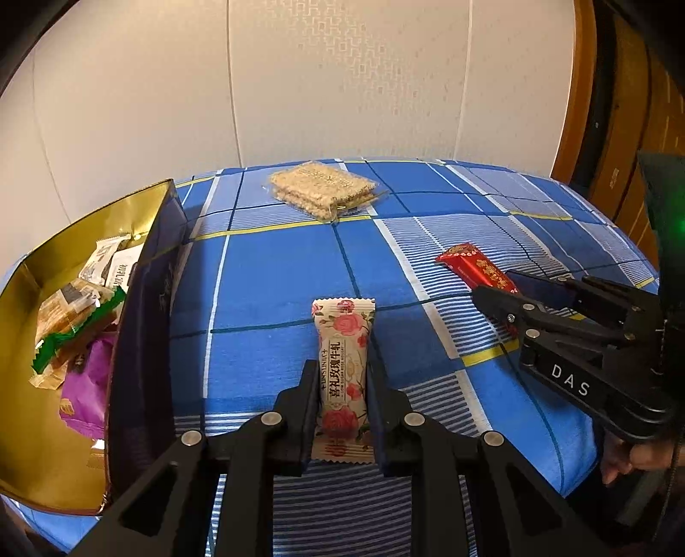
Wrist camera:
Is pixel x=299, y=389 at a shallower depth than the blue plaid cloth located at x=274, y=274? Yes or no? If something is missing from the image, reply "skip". Yes.
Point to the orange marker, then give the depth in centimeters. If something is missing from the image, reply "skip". skip
